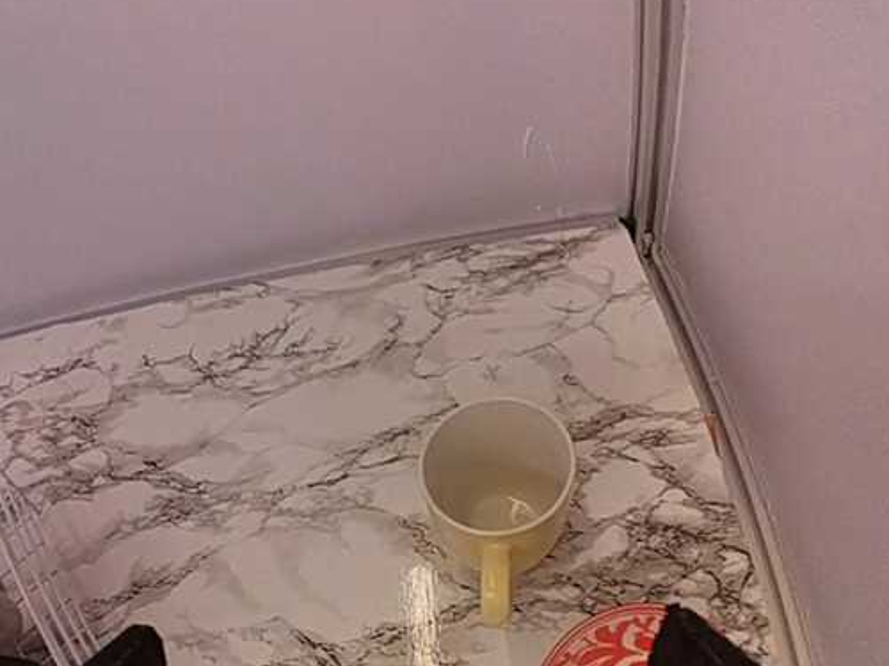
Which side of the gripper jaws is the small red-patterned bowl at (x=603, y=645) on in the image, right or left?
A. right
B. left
A

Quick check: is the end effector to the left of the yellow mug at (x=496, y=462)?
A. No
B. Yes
B

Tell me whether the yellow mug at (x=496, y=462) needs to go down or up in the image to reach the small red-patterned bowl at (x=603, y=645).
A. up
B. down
B

